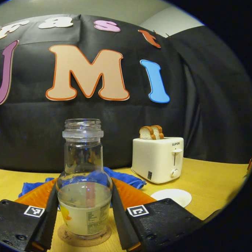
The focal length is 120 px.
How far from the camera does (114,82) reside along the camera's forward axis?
480mm

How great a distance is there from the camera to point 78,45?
1.372ft

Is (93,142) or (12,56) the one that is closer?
(93,142)

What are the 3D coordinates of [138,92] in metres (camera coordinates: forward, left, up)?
(0.550, -0.069, 0.180)

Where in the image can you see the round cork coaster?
(84, 242)

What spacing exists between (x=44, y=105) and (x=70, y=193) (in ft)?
1.341

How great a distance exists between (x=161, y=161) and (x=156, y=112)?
325mm

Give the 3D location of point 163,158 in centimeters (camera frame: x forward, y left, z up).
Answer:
(33.2, -12.1, -10.7)

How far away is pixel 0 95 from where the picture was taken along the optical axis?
24.5cm

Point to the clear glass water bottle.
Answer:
(84, 184)

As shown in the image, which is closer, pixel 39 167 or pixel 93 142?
pixel 93 142

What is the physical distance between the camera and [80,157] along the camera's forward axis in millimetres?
91

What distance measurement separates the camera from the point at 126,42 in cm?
56.4

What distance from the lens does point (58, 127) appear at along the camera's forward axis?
0.388 metres

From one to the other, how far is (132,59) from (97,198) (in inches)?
26.27

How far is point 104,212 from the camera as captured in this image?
94 mm

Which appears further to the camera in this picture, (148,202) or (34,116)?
(34,116)

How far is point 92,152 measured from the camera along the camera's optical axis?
9.5 centimetres

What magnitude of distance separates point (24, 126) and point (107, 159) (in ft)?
1.222
